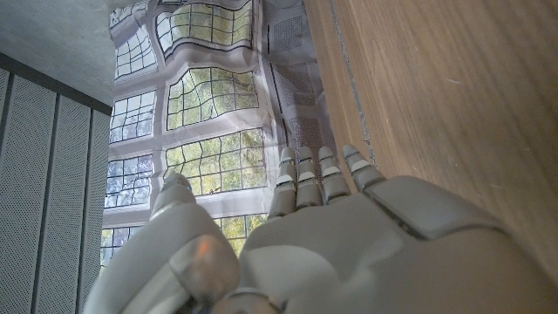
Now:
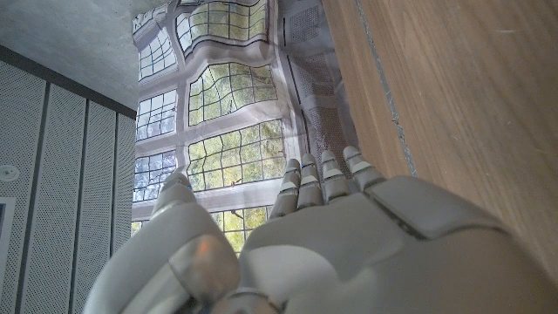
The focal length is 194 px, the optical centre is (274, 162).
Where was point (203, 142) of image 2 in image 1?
[182, 148]
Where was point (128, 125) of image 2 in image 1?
[104, 123]
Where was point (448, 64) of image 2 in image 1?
[409, 99]
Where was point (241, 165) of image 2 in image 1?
[220, 173]
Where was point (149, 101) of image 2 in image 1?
[126, 101]
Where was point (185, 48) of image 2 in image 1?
[165, 49]
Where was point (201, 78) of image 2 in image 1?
[182, 80]
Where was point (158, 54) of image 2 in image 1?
[136, 52]
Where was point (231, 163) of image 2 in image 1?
[210, 171]
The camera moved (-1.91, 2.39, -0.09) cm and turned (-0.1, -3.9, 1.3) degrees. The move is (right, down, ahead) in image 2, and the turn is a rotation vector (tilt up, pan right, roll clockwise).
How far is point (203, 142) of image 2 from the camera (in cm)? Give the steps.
In image 1: (182, 148)
Lens distortion: small
Without the rotation = (182, 148) rotated by (0.1, 3.9, -1.3) degrees = (197, 150)
Disparity in y = 150 - 142 = 8 px, too small to triangulate
Estimated depth ≈ 65.1 cm
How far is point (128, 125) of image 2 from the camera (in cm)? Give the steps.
In image 1: (104, 123)
Lens distortion: small
Without the rotation = (104, 123) rotated by (0.1, 3.9, -1.3) degrees = (125, 128)
Disparity in x = 125 - 128 = -3 px, too small to triangulate
Estimated depth ≈ 156.4 cm
